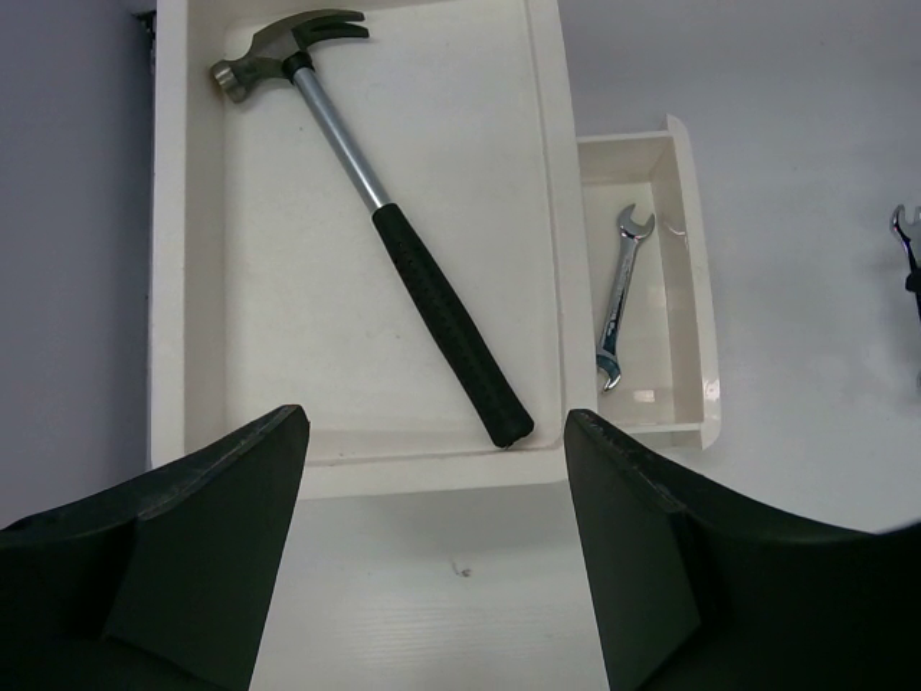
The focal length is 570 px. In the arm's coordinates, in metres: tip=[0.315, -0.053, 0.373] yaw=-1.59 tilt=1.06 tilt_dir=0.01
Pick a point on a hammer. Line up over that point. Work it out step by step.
Hammer: pixel (277, 56)
Going straight down, the gripper lands at: (452, 434)
Gap right in the image ≈ -0.089 m
Gap up in the image ≈ 0.186 m
Image right, in the arm's axes = (cos(yaw), sin(yaw)) = (cos(-1.59), sin(-1.59)) = (-0.019, -1.000)
Image up, in the arm's axes = (-sin(yaw), cos(yaw)) = (1.000, -0.019)
Move = gap right × image right + gap up × image up = -0.089 × (-0.019, -1.000) + 0.186 × (1.000, -0.019) = (0.188, 0.085) m
New position = tip + move = (0.315, -0.053) + (0.188, 0.085) = (0.503, 0.032) m
Distance to move = √(0.188² + 0.085²) = 0.206 m
Lined up already (within 0.02 m)? 0.206 ≥ 0.02, so no
